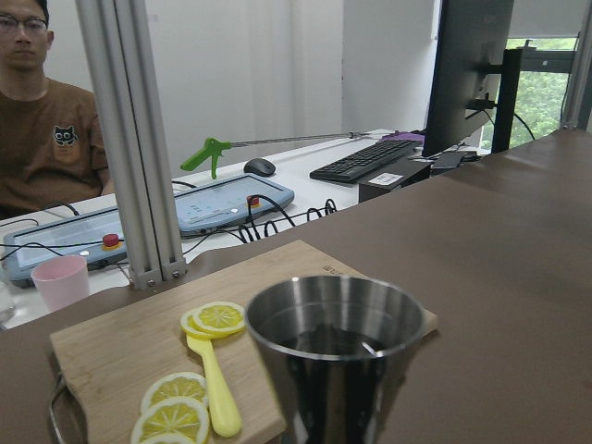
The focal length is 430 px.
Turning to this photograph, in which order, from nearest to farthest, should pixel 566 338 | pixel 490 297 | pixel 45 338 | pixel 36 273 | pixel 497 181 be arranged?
pixel 566 338
pixel 45 338
pixel 490 297
pixel 36 273
pixel 497 181

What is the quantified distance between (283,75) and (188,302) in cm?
231.1

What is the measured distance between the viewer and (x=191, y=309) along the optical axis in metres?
0.477

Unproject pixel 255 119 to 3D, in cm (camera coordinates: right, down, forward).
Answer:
(-27.2, -69.9, 287.7)

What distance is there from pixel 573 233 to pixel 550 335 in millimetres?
276

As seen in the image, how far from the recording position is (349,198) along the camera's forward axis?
3.508 ft

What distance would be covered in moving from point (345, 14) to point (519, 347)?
2.136 meters

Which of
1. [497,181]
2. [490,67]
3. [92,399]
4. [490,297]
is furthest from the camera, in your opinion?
[490,67]

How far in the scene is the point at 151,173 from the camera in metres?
0.500

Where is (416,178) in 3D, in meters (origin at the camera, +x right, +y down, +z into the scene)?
(0.294, -0.113, 1.052)

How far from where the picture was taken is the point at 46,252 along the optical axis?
0.811 metres

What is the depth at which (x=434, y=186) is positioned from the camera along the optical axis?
2.790 feet

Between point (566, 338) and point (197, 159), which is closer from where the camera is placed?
point (566, 338)

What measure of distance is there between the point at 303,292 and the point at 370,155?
113.6cm

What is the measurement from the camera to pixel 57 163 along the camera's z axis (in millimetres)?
1322

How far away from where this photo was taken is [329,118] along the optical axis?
2464 millimetres

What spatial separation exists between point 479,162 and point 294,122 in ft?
5.974

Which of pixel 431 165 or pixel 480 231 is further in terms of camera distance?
pixel 431 165

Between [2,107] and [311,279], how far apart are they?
1338 millimetres

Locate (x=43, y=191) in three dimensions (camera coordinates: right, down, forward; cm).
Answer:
(-78.3, -10.0, 132.7)

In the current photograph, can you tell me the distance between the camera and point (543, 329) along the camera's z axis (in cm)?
45.1

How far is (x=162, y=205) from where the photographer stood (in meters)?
0.520

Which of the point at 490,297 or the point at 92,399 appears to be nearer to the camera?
the point at 92,399
